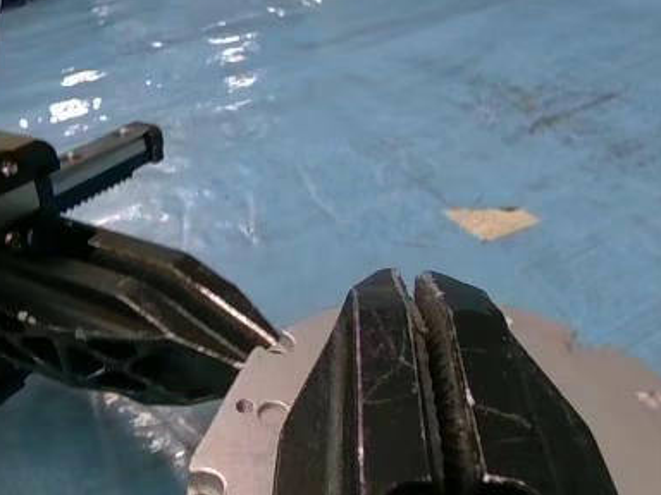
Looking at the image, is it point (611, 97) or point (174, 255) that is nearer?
point (174, 255)

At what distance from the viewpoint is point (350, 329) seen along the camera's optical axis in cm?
8.0

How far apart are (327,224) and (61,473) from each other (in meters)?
0.128

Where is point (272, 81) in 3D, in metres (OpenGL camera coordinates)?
(-0.034, 0.099, -0.405)

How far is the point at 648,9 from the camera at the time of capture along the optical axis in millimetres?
414

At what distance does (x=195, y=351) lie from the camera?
0.131m

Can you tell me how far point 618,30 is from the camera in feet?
1.280

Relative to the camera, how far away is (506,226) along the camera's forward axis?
0.246 m

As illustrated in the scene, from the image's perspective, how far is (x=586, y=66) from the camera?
0.354 meters

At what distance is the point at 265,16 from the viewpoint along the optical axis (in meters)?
0.521

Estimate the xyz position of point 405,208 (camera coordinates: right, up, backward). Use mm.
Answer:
(29, 15, -266)

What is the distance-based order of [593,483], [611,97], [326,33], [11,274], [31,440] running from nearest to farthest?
[593,483] < [11,274] < [31,440] < [611,97] < [326,33]

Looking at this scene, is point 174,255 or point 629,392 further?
point 174,255

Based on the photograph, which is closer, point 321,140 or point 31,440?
point 31,440

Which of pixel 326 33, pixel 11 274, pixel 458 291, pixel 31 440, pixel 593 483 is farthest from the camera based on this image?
pixel 326 33

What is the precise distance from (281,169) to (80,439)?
6.03 inches

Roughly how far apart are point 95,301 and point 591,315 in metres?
0.139

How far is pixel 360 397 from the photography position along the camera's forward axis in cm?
6.9

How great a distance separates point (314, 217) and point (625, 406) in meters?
0.181

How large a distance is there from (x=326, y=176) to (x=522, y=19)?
0.216 m

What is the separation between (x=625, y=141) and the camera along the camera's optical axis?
0.919 feet

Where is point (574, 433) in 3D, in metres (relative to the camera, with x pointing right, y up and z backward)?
(0.024, -0.018, -0.068)

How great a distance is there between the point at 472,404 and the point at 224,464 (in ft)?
0.134
